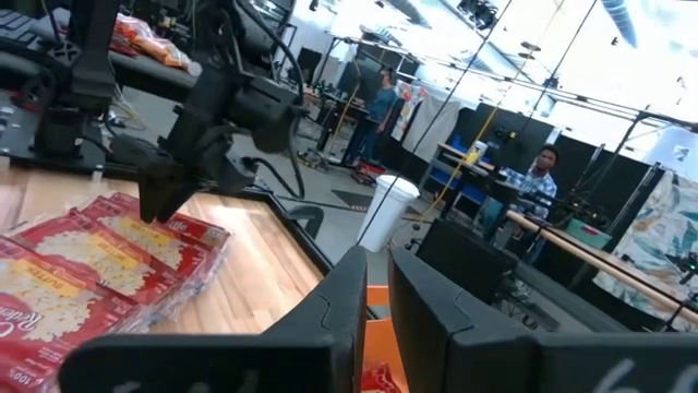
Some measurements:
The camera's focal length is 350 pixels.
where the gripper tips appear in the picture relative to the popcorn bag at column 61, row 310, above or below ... above
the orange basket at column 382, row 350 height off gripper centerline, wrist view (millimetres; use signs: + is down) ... 196
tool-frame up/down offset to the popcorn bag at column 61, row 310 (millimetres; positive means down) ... 133
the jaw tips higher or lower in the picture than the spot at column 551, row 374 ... higher
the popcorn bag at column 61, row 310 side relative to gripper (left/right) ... left
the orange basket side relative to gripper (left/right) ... right
